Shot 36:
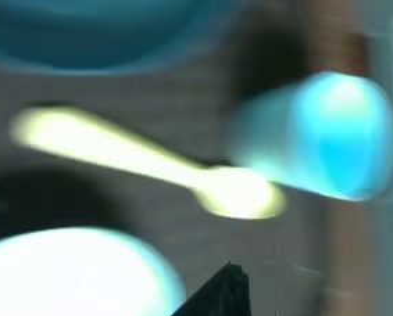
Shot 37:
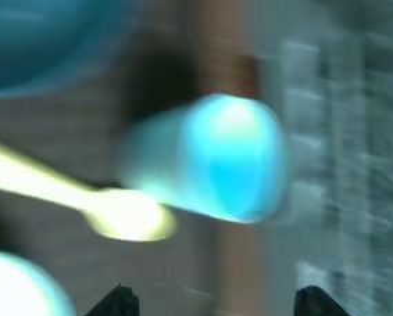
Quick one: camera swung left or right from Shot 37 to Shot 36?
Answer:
left
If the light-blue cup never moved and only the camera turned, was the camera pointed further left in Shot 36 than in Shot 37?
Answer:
yes
